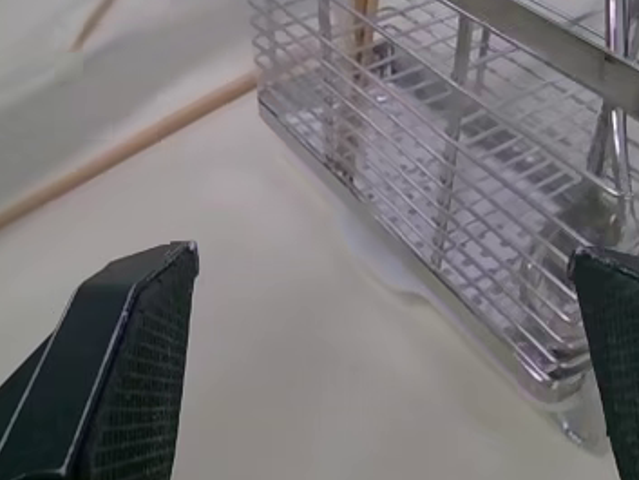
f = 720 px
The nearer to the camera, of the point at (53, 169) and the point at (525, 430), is the point at (525, 430).
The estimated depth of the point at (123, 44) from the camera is 0.431 m.
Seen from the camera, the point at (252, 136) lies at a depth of 0.363 m.
